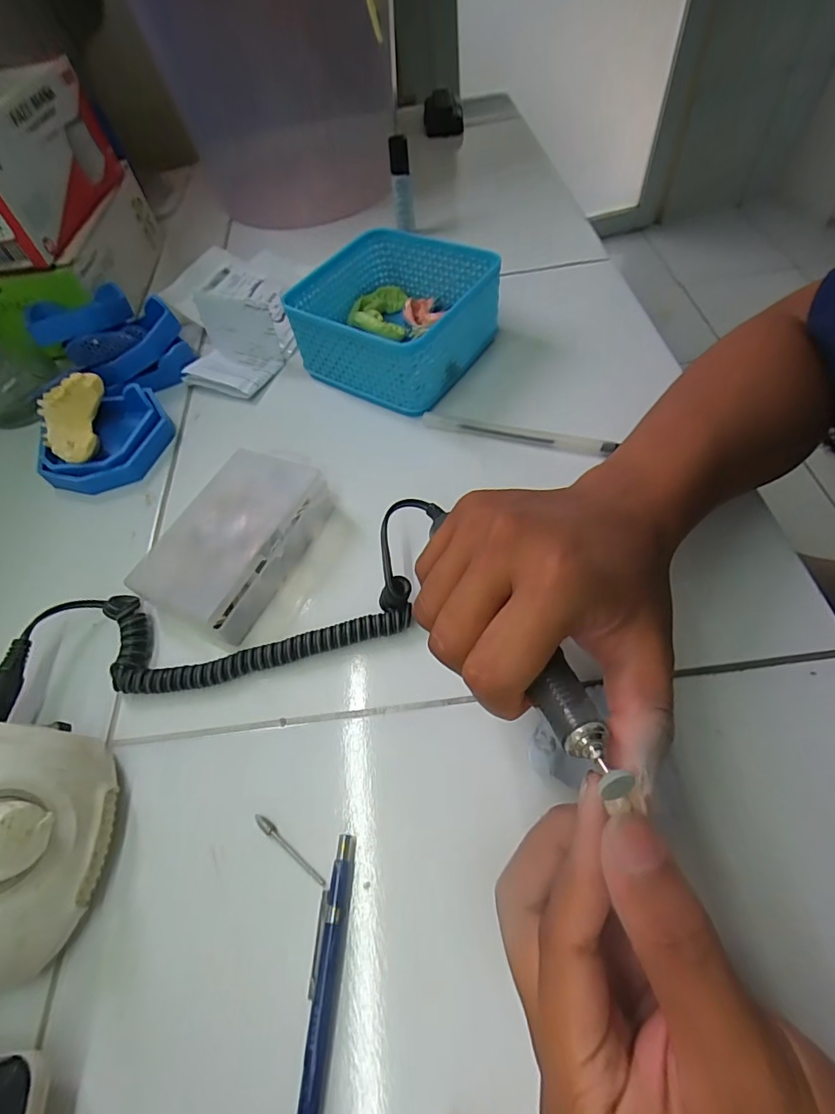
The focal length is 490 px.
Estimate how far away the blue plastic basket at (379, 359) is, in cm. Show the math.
Opposite edges: (283, 307), (499, 307)
True size ≈ 17.3 cm
Apparent size = 499 − 283 = 216 px
Distance = focal length × true size ÷ apparent size = 490 × 17.3 ÷ 216 = 39.2 cm
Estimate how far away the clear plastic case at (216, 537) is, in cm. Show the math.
Opposite edges: (293, 461), (178, 619)
True size ≈ 12.2 cm
Apparent size = √((293 − 178)² + (619 − 461)²) = 195 px
Distance = focal length × true size ÷ apparent size = 490 × 12.2 ÷ 195 = 30.7 cm
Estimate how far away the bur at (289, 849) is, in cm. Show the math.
Opposite edges: (255, 815), (327, 888)
True size ≈ 4.8 cm
Apparent size = √((327 − 255)² + (888 − 815)²) = 103 px
Distance = focal length × true size ÷ apparent size = 490 × 4.8 ÷ 103 = 22.8 cm
